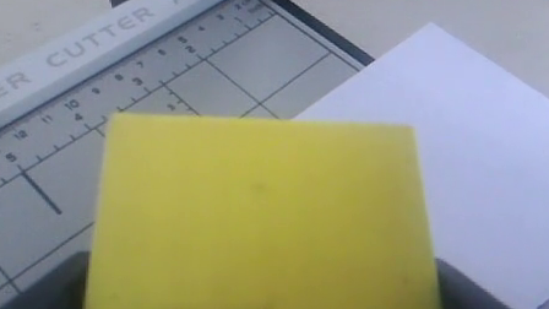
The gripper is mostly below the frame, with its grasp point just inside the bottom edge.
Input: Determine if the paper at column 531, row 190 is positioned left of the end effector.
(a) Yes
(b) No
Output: b
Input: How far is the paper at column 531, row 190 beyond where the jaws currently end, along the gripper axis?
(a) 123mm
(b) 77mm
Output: b
